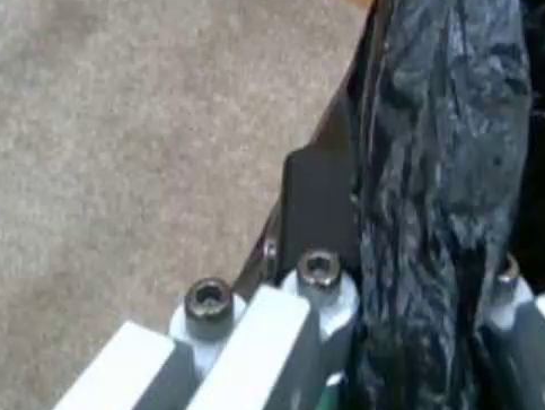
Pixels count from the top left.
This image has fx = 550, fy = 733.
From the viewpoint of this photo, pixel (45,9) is 55 cm away.
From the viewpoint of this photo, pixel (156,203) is 47 cm away.
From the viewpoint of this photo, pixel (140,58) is 54 cm away.
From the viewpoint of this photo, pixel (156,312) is 43 cm away.
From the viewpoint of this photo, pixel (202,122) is 52 cm away.
